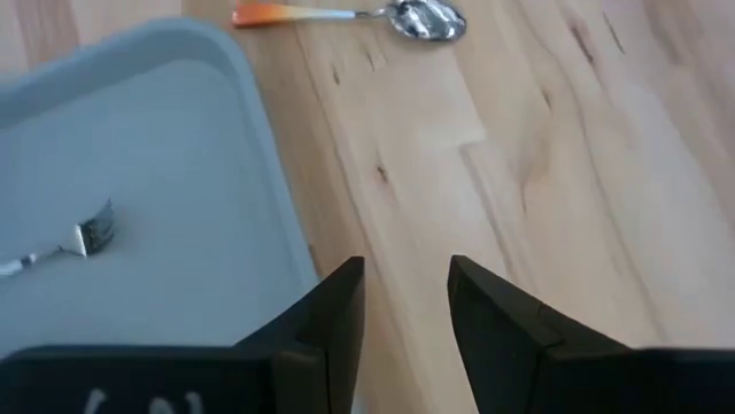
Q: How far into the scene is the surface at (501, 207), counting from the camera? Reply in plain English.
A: The estimated depth of the surface at (501, 207) from the camera is 9.5 inches.
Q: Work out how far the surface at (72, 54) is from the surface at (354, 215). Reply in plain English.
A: Taking depth into account, the surface at (72, 54) and the surface at (354, 215) are 9.2 inches apart.
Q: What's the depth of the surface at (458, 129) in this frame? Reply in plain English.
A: The depth of the surface at (458, 129) is 9.8 inches.
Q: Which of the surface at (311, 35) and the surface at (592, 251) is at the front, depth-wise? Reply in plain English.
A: Between the surface at (592, 251) and the surface at (311, 35), the nearer to the camera turns out to be the surface at (592, 251).
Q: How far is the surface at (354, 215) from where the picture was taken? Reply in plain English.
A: The surface at (354, 215) sits 9.8 inches from the camera.
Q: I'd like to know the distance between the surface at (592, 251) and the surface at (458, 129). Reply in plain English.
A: The segment joining the surface at (592, 251) and the surface at (458, 129) has a length of 4.5 inches.
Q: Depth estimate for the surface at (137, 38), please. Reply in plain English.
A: The camera sees the surface at (137, 38) at a depth of 10.4 inches.
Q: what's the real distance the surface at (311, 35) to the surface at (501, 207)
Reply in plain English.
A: The Euclidean distance from the surface at (311, 35) to the surface at (501, 207) measures 7.2 inches.
